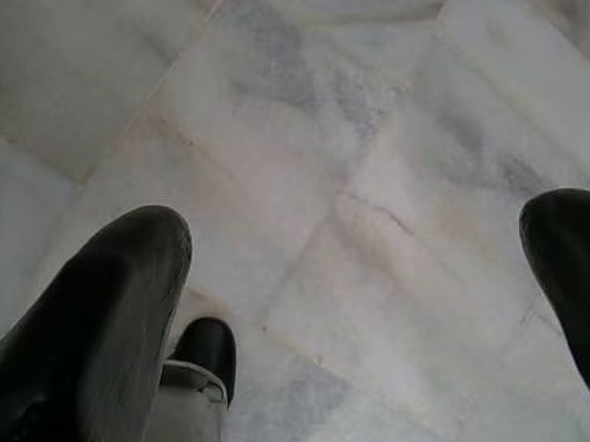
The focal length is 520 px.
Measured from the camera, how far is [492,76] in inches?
26.92

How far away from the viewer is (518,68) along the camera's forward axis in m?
0.688

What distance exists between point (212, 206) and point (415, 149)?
267mm

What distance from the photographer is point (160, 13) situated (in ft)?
2.138

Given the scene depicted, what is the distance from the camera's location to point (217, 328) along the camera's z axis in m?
0.619

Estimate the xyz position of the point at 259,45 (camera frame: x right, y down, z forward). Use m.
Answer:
(-0.046, -0.225, 0.659)

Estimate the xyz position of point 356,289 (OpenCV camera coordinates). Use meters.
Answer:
(0.076, 0.085, 0.647)

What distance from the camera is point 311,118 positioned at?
0.659m

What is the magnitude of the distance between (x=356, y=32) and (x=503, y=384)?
479mm

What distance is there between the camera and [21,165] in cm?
62.2

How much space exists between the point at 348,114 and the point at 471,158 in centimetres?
16.6

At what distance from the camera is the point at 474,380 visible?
2.133ft

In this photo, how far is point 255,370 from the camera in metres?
0.629

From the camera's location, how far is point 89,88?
2.091ft

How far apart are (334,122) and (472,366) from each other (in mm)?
346

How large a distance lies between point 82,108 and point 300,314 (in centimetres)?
37.2

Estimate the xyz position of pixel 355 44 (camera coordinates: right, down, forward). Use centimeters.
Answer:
(7.9, -22.9, 67.0)

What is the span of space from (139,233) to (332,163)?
1.900ft
